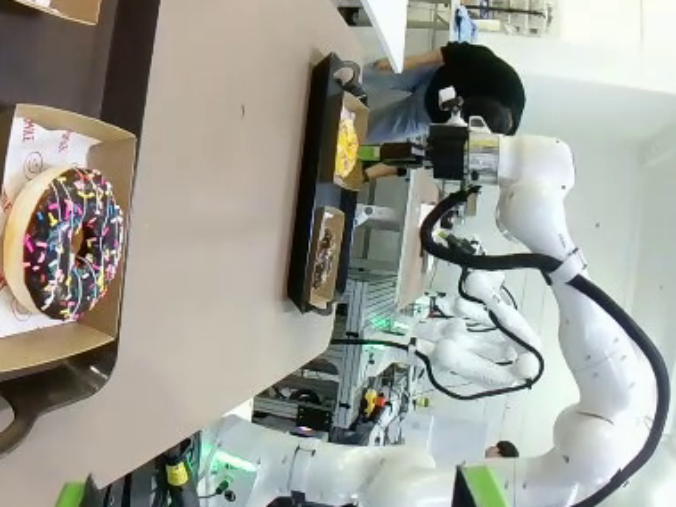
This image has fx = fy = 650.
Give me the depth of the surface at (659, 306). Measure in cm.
around 415.3 cm
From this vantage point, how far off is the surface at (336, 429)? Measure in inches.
around 102.2 in
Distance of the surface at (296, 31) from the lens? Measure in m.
around 0.823 m
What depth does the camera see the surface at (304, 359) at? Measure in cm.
around 104.4 cm
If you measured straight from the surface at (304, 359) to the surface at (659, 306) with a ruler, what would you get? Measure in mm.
around 3880 mm
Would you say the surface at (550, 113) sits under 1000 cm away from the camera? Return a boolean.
true
